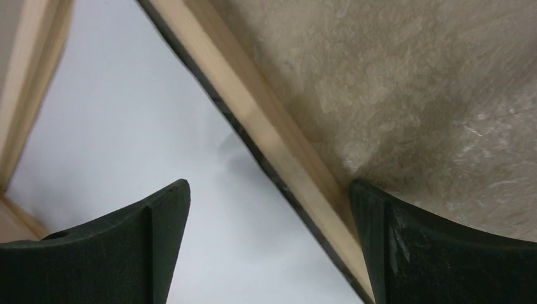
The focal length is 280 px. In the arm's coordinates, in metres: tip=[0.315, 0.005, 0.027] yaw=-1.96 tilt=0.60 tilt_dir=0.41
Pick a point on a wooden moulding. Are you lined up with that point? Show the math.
Wooden moulding: at (190, 17)
Spot straight below the gripper: (285, 167)
Error right in the image ≈ -0.040 m
Error up in the image ≈ 0.081 m
Image right, in the arm's axes = (cos(yaw), sin(yaw)) = (cos(-1.96), sin(-1.96)) = (-0.379, -0.925)
Image up, in the arm's axes = (-sin(yaw), cos(yaw)) = (0.925, -0.379)
Move = error right · image right + error up · image up = -0.040 · (-0.379, -0.925) + 0.081 · (0.925, -0.379) = (0.090, 0.006) m
Target = tip + move = (0.315, 0.005) + (0.090, 0.006) = (0.405, 0.011) m
Length of the move = √(0.090² + 0.006²) = 0.090 m
Lined up (within 0.02 m)? 0.090 ≥ 0.02, so no
